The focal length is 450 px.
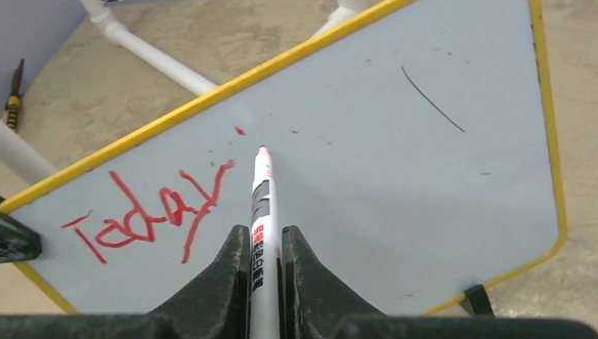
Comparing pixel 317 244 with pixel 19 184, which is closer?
pixel 317 244

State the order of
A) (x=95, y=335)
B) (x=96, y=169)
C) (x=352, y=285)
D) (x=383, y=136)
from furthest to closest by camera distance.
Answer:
(x=352, y=285)
(x=383, y=136)
(x=96, y=169)
(x=95, y=335)

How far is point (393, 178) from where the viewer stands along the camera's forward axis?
0.247 metres

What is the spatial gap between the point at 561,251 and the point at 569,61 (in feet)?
0.650

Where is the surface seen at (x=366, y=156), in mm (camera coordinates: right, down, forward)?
(35, -7, 239)

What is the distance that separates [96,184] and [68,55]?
2.072ft

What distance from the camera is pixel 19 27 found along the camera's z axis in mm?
727

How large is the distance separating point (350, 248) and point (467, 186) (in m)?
0.075

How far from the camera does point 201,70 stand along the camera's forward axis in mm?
598

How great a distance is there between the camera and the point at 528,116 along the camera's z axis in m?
0.252

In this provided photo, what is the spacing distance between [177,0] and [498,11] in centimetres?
62.6

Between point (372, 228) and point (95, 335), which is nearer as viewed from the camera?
point (95, 335)

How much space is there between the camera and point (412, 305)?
0.284 metres

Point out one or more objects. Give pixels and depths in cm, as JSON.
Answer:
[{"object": "thin black stroke", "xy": [445, 116], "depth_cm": 24.1}, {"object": "red marker", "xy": [260, 213], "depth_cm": 16.3}]

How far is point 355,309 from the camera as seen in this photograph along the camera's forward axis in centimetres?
8.6

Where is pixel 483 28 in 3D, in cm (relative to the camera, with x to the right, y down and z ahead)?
(9.0, -6.9, 22.6)

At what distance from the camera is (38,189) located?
0.213 metres

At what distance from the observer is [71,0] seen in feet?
2.641
